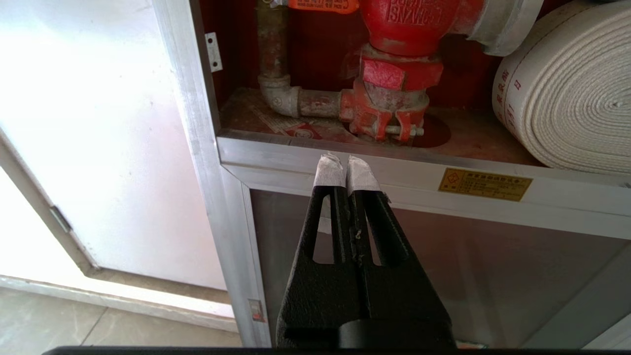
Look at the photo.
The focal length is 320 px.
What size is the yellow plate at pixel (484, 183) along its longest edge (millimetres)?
91mm

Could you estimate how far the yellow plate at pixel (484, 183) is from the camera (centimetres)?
35.2cm

